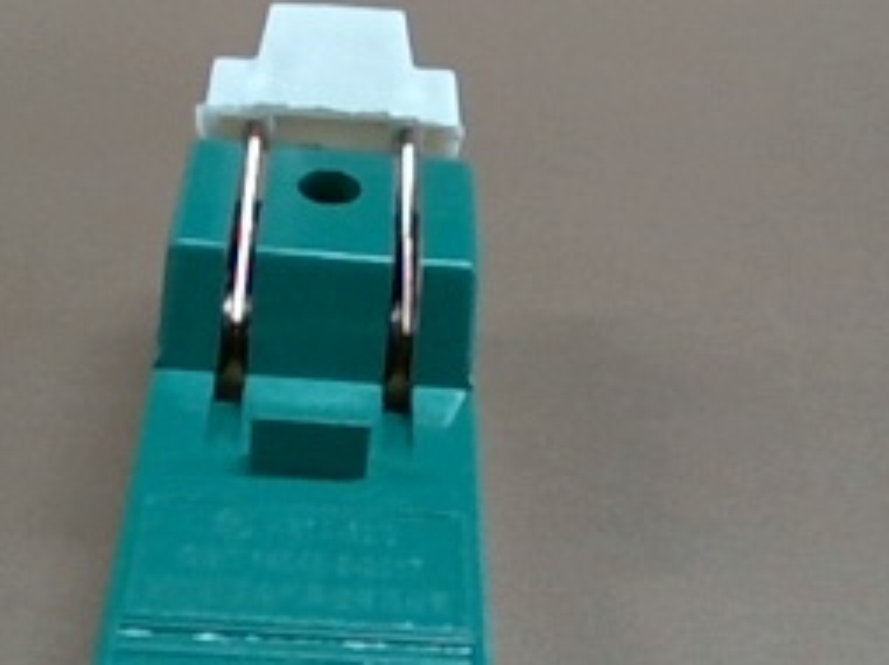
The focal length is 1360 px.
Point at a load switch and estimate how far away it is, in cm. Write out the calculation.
Location: (306, 596)
Endpoints: (124, 511), (481, 511)
Apparent size = 481 - 124 = 357 px
Actual size ≈ 4.2 cm
Distance = focal length · actual size / apparent size = 1360 · 4.2 / 357 = 16.0 cm
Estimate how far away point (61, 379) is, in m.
0.22
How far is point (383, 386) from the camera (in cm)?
18.0
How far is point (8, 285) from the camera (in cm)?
23.7
